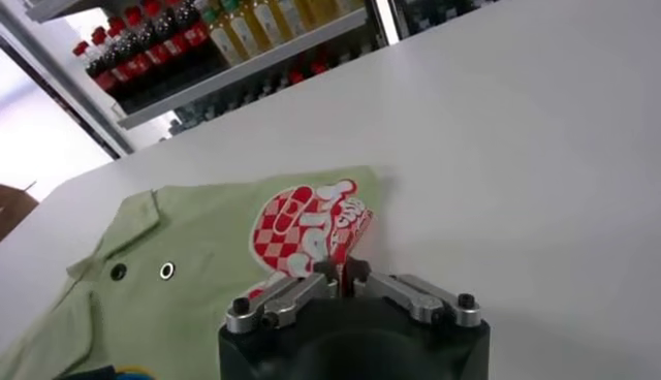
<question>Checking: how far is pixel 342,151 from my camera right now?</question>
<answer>34.2 cm</answer>
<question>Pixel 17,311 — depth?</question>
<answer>38.3 cm</answer>
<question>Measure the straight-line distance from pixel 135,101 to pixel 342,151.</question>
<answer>106.2 cm</answer>
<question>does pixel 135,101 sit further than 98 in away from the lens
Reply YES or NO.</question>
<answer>NO</answer>
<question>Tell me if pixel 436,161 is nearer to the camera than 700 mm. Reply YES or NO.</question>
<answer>YES</answer>
